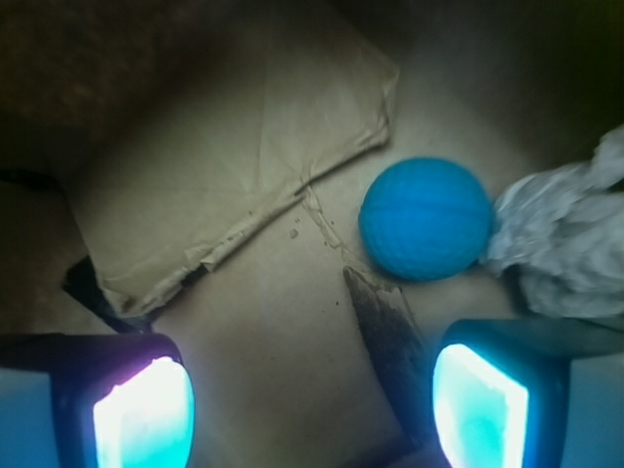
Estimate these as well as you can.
which one is more distant point column 385, row 351 or point column 244, row 382
Tell me briefly.
Answer: Point column 244, row 382 is the farther one.
Please tell me the depth of point column 479, row 132 as seen from the camera. Tell me briefly.
Answer: I'd say 12.2 cm.
Tell me how far into the scene point column 543, row 102 sits, measured from the camera. Tell me briefly.
Answer: 11.4 cm, roughly.
